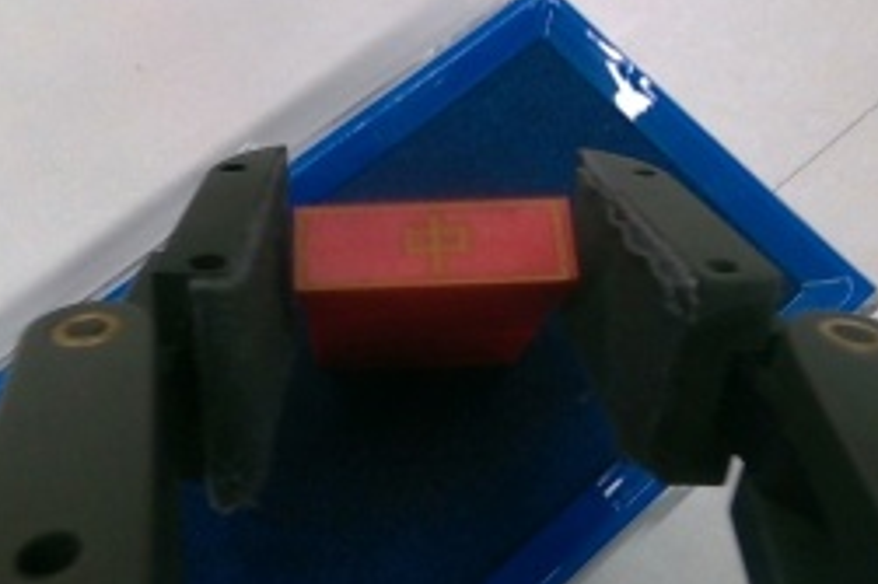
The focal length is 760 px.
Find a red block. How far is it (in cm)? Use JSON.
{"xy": [432, 274], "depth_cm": 9.5}
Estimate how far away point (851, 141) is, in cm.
15.4
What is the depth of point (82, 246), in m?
0.149
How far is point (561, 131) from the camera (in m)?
0.140
